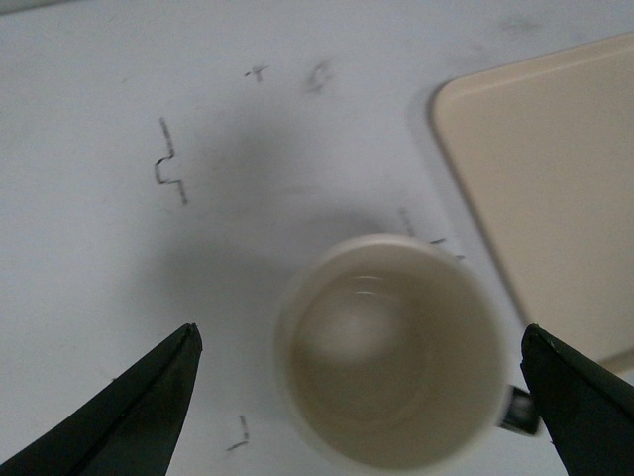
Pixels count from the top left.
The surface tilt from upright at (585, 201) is 90°.
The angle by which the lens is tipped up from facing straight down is 19°.
